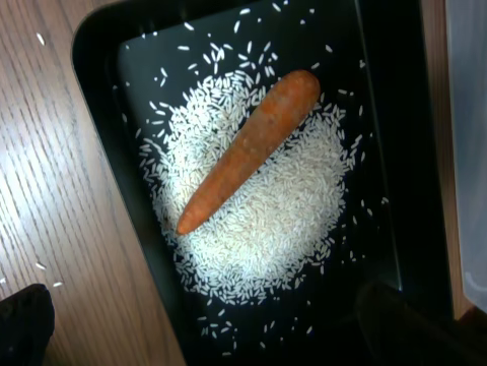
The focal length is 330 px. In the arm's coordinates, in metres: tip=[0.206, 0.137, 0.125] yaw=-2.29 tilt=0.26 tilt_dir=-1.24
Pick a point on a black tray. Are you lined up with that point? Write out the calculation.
Black tray: at (370, 29)
Spot straight below the gripper: (176, 188)
Error right in the image: about 0.126 m
Error up in the image: about 0.104 m
Image right, in the arm's axes = (cos(yaw), sin(yaw)) = (cos(-2.29), sin(-2.29)) = (-0.659, -0.752)
Image up, in the arm's axes = (-sin(yaw), cos(yaw)) = (0.752, -0.659)
Move = error right * image right + error up * image up = 0.126 * (-0.659, -0.752) + 0.104 * (0.752, -0.659) = (-0.005, -0.163) m
Target = tip + move = (0.206, 0.137) + (-0.005, -0.163) = (0.201, -0.026) m
Length of the move = sqrt((-0.005)^2 + (-0.163)^2) = 0.163 m
Lined up (within 0.02 m)? 0.163 >= 0.02, so no
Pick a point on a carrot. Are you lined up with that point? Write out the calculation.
Carrot: at (285, 107)
Spot straight below the gripper: (176, 188)
Error right in the image: about 0.064 m
Error up in the image: about 0.055 m
Image right, in the arm's axes = (cos(yaw), sin(yaw)) = (cos(-2.29), sin(-2.29)) = (-0.659, -0.752)
Image up, in the arm's axes = (-sin(yaw), cos(yaw)) = (0.752, -0.659)
Move = error right * image right + error up * image up = 0.064 * (-0.659, -0.752) + 0.055 * (0.752, -0.659) = (-0.001, -0.084) m
Target = tip + move = (0.206, 0.137) + (-0.001, -0.084) = (0.205, 0.053) m
Length of the move = sqrt((-0.001)^2 + (-0.084)^2) = 0.084 m
Lined up (within 0.02 m)? 0.084 >= 0.02, so no
